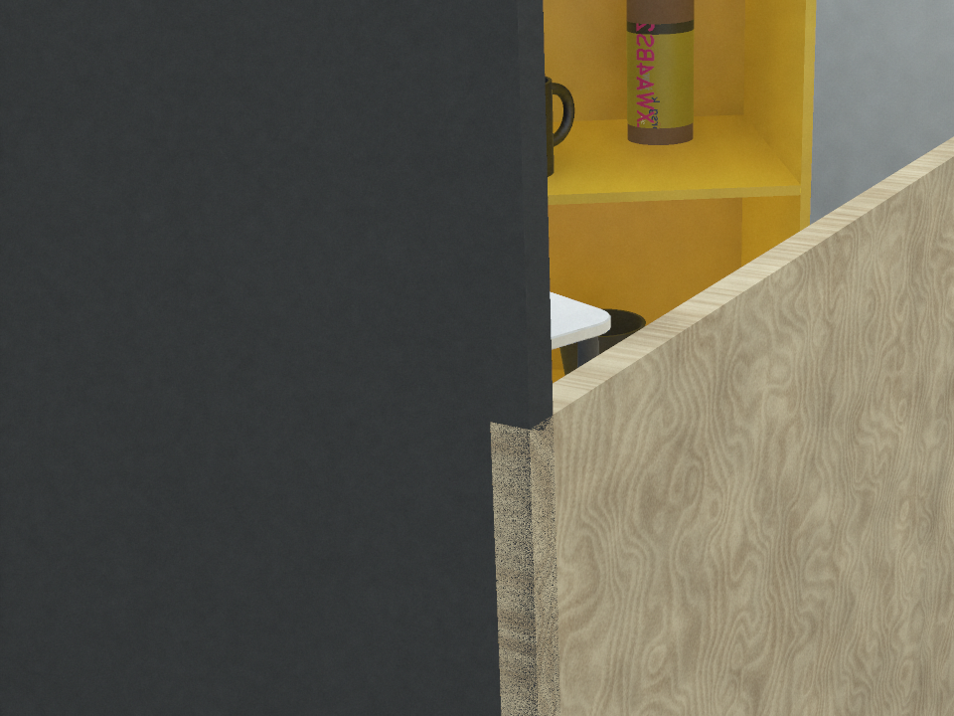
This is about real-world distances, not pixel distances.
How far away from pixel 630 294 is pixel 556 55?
24.8 cm

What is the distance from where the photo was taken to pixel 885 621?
3.947 ft

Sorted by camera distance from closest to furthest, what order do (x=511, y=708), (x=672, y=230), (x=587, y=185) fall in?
1. (x=511, y=708)
2. (x=587, y=185)
3. (x=672, y=230)

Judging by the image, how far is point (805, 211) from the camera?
133.4 cm

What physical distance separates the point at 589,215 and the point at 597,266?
2.04 inches

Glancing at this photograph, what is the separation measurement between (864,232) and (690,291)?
2.015 ft

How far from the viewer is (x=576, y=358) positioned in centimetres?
153.9

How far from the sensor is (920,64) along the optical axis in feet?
12.79

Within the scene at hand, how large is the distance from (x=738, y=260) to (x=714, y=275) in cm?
2.9

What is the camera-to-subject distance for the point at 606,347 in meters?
1.52

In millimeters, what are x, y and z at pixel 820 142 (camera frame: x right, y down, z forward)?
(822, -515, 4017)

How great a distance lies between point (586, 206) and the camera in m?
1.62

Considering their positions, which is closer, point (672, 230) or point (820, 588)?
point (820, 588)

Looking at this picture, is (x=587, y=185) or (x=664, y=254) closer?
(x=587, y=185)

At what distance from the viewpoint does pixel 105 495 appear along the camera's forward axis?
889 millimetres

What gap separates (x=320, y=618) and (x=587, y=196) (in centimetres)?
58.7

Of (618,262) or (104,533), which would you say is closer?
(104,533)

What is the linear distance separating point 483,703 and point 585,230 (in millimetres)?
900

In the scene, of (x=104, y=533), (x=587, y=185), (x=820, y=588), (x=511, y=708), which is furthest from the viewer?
(x=587, y=185)

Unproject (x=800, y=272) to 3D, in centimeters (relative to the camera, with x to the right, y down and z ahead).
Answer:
(18.5, -4.9, 96.1)

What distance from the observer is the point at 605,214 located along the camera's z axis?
1.63 m

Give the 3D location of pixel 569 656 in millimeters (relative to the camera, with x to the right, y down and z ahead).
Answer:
(44, 140, 787)

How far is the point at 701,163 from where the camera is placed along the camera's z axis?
1.41 m
